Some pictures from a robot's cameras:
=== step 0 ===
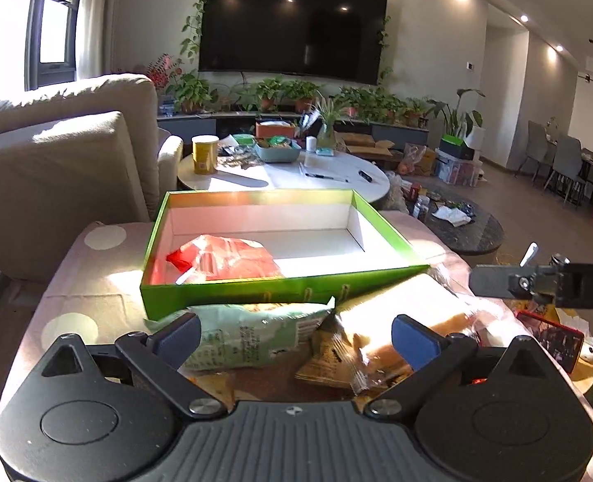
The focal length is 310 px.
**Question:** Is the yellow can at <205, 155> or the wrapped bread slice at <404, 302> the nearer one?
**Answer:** The wrapped bread slice.

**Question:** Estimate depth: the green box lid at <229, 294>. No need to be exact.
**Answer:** Roughly 252 millimetres.

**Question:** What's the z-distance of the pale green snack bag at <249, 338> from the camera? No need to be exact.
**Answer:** Roughly 201 millimetres.

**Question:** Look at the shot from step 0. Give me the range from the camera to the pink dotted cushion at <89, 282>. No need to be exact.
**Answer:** Roughly 318 millimetres.

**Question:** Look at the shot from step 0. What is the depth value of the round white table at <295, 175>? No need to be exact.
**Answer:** Roughly 1025 millimetres.

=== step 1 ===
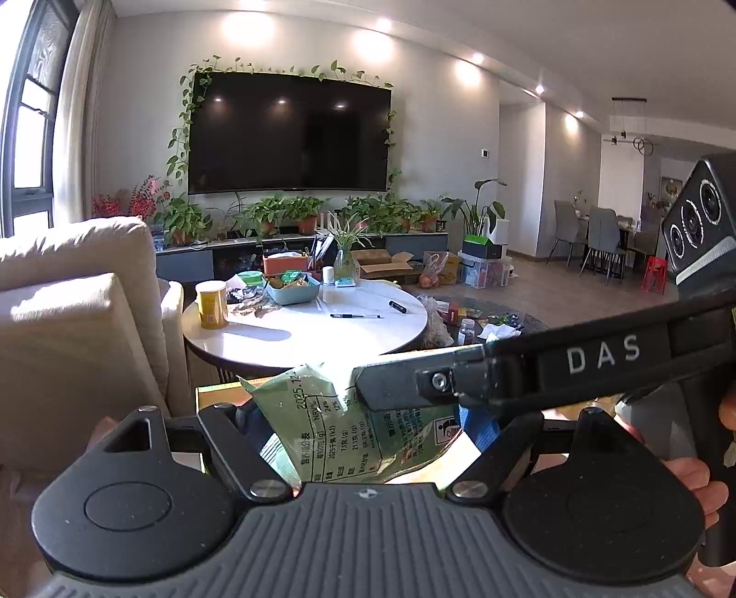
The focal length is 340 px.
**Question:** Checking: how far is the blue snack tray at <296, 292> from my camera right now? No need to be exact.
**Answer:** Roughly 1068 millimetres.

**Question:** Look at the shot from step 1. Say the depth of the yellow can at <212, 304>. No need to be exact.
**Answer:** Roughly 869 millimetres.

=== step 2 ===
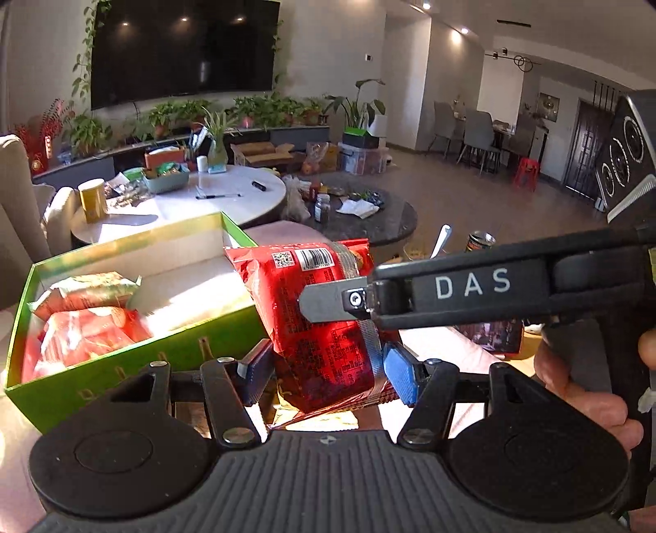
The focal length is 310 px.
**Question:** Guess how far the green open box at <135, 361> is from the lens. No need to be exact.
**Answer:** Roughly 188 millimetres.

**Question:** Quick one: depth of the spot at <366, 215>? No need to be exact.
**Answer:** Roughly 1063 millimetres.

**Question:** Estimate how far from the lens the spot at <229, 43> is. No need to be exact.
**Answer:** Roughly 1950 millimetres.

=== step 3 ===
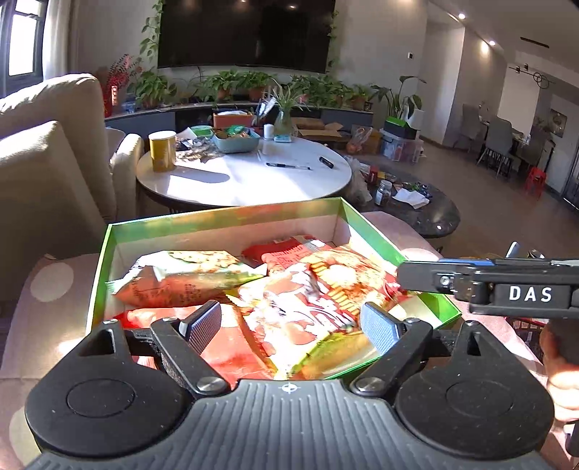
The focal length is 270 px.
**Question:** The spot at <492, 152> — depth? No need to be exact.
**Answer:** Roughly 3347 millimetres.

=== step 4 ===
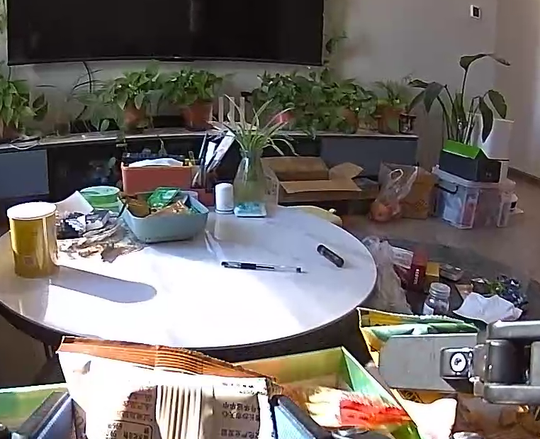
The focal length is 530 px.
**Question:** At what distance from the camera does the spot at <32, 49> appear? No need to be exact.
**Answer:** Roughly 2192 millimetres.

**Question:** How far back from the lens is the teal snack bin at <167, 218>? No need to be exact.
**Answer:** Roughly 1037 millimetres.

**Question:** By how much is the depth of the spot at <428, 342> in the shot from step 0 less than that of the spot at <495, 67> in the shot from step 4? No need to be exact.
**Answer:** 3135 millimetres.

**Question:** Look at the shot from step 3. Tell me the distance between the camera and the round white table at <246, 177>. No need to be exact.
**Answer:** Roughly 774 millimetres.

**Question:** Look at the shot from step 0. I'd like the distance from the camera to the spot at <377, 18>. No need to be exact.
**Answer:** Roughly 2235 millimetres.

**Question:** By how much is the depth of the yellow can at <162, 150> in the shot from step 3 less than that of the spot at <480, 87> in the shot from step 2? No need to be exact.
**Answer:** 3597 millimetres.

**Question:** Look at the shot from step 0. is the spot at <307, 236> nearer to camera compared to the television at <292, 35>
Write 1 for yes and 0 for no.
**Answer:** 1

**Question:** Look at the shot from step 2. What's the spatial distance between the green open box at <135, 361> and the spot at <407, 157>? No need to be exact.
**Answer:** Roughly 4272 millimetres.

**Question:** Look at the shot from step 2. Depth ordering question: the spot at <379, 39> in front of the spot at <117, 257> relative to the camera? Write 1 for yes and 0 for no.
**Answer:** 0

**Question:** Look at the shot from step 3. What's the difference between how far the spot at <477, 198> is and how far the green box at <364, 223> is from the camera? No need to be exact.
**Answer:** Roughly 2007 millimetres.

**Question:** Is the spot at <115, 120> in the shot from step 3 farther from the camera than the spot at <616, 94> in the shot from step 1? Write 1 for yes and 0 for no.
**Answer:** 0

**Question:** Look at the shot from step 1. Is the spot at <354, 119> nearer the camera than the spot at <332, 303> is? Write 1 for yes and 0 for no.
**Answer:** 0

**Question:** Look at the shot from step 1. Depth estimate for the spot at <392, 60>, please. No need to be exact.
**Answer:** Roughly 2465 millimetres.

